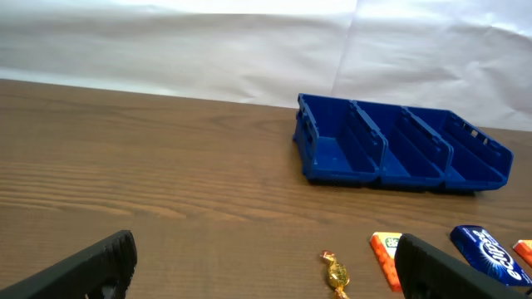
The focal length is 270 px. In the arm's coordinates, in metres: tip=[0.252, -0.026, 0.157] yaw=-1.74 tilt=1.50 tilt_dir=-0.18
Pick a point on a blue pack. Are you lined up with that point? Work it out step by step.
Blue pack: at (486, 256)
Spot straight below the gripper: below the image
Gap right in the image: about 0.259 m
Gap up in the image: about 0.141 m
Image right, in the arm's axes = (cos(yaw), sin(yaw)) = (cos(-1.74), sin(-1.74)) = (-0.168, -0.986)
Image up, in the arm's axes = (-sin(yaw), cos(yaw)) = (0.986, -0.168)
Move = gap right * image right + gap up * image up = 0.259 * (-0.168, -0.986) + 0.141 * (0.986, -0.168) = (0.096, -0.279) m
New position = tip + move = (0.252, -0.026) + (0.096, -0.279) = (0.348, -0.305) m
Distance to move = sqrt(0.096^2 + (-0.279)^2) = 0.295 m
Lined up (within 0.02 m)? 0.295 >= 0.02, so no
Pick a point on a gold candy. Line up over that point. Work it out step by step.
Gold candy: at (337, 271)
Spot straight below the gripper: below the image
Gap right in the image: about 0.091 m
Gap up in the image: about 0.107 m
Image right, in the arm's axes = (cos(yaw), sin(yaw)) = (cos(-1.74), sin(-1.74)) = (-0.168, -0.986)
Image up, in the arm's axes = (-sin(yaw), cos(yaw)) = (0.986, -0.168)
Move = gap right * image right + gap up * image up = 0.091 * (-0.168, -0.986) + 0.107 * (0.986, -0.168) = (0.090, -0.108) m
New position = tip + move = (0.252, -0.026) + (0.090, -0.108) = (0.342, -0.134) m
Distance to move = sqrt(0.090^2 + (-0.108)^2) = 0.141 m
Already lined up (within 0.02 m)? 0.141 >= 0.02, so no
